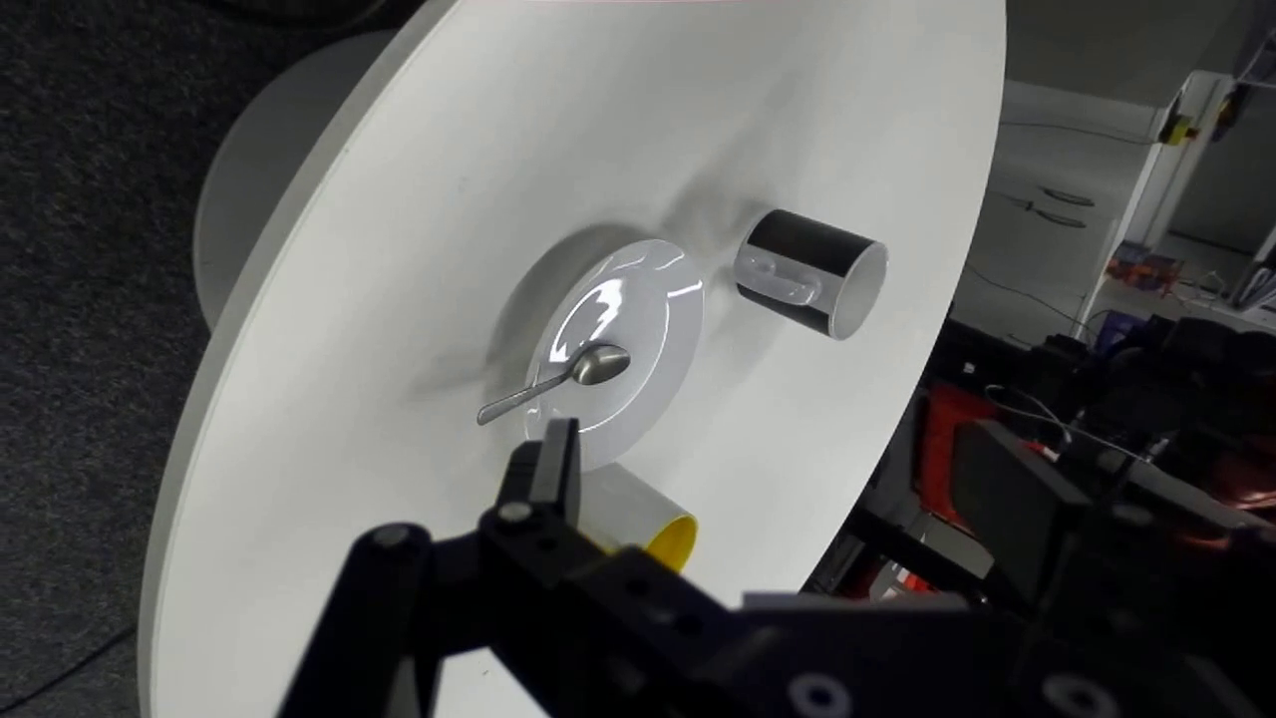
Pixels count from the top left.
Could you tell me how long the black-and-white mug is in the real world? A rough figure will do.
roughly 13 cm
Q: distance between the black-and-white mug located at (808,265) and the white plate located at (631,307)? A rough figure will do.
roughly 15 cm
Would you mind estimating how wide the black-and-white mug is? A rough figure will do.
roughly 8 cm
